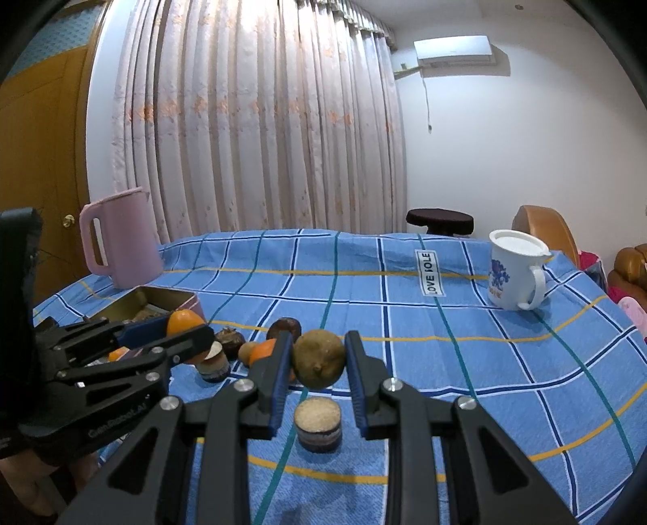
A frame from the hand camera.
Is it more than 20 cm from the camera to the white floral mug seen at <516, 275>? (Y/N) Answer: Y
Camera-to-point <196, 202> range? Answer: 109.7 cm
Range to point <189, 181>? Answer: 103.9 cm
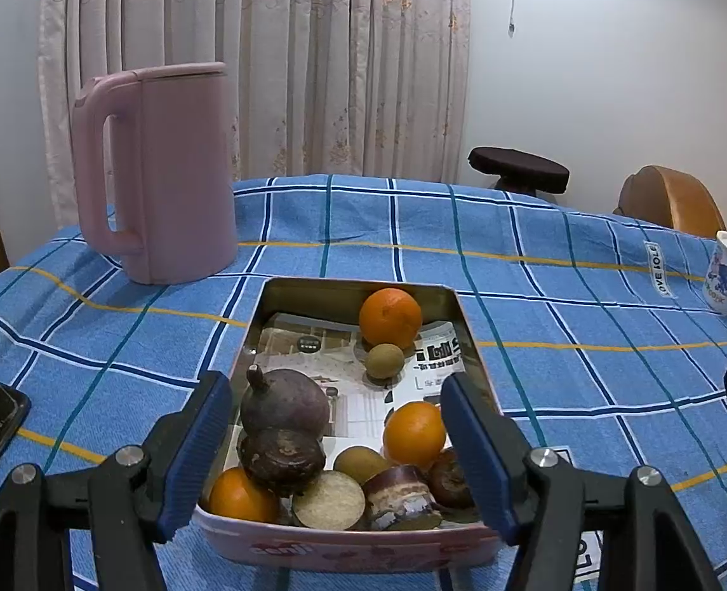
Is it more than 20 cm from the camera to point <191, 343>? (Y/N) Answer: Y
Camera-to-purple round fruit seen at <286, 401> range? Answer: 19.2 cm
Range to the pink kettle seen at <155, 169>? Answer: 30.4 cm
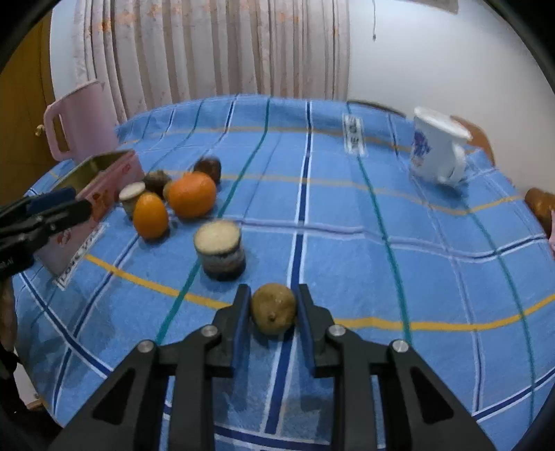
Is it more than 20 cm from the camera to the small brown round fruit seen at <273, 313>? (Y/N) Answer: N
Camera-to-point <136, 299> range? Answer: 13.0 cm
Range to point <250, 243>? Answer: 16.9 cm
